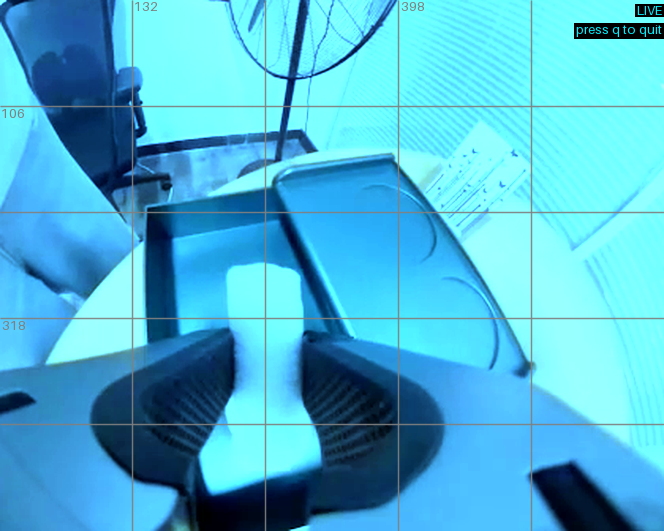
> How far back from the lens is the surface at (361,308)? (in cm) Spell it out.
Seventeen centimetres.
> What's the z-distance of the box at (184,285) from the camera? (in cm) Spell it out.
Nineteen centimetres.
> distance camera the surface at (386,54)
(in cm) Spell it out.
Seventy-three centimetres.
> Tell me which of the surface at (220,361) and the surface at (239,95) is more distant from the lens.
The surface at (239,95).
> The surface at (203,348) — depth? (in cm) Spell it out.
Eight centimetres.
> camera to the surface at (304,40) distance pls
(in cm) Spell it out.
Fifty-one centimetres.
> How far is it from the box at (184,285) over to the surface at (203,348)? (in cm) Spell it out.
Thirteen centimetres.
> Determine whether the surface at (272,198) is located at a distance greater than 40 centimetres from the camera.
Nope.
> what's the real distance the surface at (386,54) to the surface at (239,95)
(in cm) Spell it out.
Eighty-one centimetres.
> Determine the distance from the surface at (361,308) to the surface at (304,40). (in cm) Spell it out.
Seventy-six centimetres.
